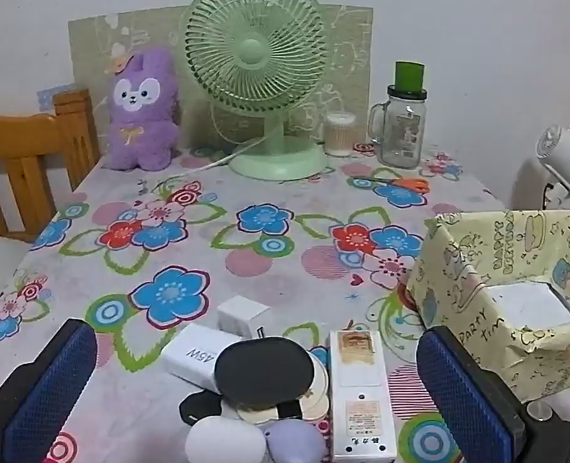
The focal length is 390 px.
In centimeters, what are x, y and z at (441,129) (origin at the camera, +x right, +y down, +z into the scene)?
(35.2, -22.3, 79.1)

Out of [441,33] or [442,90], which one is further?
[442,90]

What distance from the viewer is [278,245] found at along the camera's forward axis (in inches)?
18.25

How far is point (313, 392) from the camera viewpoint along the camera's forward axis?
0.280 metres

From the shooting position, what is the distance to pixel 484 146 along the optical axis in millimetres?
823

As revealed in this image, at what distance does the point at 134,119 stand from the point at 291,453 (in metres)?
0.579

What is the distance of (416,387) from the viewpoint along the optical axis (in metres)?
0.292

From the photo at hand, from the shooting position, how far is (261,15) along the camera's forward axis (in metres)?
0.453

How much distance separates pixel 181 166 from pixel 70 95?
10.50 inches

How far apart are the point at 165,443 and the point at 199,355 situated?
7.4cm

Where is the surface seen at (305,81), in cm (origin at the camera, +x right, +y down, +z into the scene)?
(3.2, -21.1, 51.9)

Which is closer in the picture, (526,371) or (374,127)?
(526,371)

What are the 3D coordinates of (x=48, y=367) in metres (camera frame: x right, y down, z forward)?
(-0.055, 0.033, 0.075)

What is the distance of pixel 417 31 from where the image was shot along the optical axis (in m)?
0.676

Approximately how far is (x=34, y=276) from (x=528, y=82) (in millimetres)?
1038

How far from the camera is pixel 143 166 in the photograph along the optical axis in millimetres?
653

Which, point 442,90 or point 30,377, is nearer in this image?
point 30,377

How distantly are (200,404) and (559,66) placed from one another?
103.4cm

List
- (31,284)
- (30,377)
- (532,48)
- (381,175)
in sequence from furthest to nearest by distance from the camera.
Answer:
(532,48) > (381,175) > (31,284) > (30,377)

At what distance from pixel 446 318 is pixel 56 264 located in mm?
431

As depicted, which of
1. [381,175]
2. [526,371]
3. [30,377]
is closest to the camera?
[30,377]

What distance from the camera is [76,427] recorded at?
0.789 feet

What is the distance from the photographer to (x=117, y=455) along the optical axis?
8.94 inches
